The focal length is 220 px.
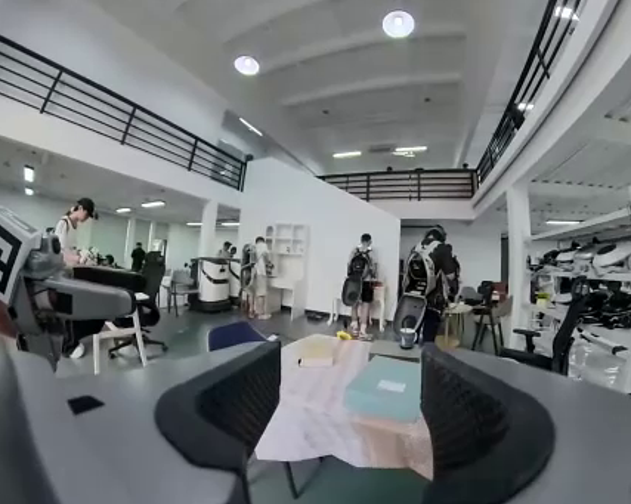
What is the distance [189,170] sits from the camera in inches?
171.76

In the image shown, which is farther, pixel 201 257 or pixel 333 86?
pixel 333 86

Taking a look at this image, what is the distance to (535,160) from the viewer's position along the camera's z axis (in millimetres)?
1570

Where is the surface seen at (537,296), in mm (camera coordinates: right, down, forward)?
(2556, 583, 1847)

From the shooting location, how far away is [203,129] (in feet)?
15.290

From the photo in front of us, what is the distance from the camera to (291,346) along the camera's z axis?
1158 millimetres

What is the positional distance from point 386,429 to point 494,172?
382.1 centimetres

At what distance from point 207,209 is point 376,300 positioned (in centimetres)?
408.9

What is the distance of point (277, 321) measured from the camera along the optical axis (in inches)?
158.44

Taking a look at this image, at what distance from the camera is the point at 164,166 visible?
389.1 cm

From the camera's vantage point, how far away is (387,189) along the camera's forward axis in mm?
5564

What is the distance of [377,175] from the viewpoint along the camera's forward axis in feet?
18.679

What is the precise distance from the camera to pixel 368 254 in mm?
3484

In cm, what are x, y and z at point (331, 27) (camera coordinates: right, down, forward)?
(16.3, -493.2, 358.0)

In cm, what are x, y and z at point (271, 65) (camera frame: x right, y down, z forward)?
(-136.1, -492.4, 489.3)

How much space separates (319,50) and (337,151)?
4633mm

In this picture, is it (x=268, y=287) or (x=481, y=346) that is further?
(x=268, y=287)

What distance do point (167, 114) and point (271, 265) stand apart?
3.881 meters

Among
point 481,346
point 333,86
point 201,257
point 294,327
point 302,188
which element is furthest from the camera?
point 333,86

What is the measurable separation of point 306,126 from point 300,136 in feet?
1.425

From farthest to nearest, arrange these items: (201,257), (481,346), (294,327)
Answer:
(201,257)
(294,327)
(481,346)

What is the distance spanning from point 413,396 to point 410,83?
272.00 inches

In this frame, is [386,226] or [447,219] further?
[447,219]
